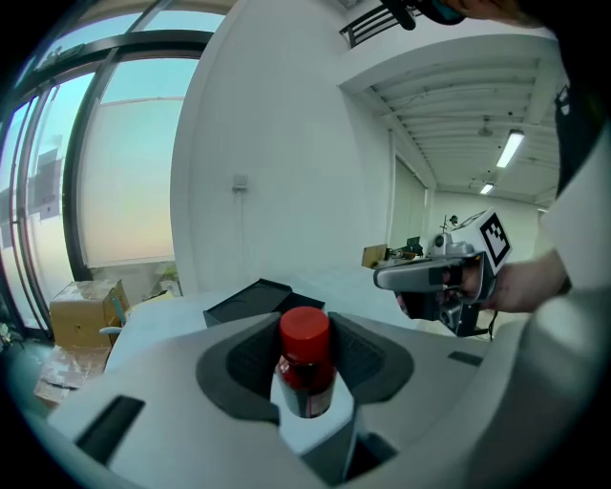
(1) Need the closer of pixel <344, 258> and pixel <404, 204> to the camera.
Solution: pixel <344, 258>
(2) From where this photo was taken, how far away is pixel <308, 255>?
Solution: 44.2 in
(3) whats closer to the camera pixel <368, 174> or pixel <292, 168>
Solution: pixel <292, 168>
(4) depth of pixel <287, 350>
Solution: 3.5 in
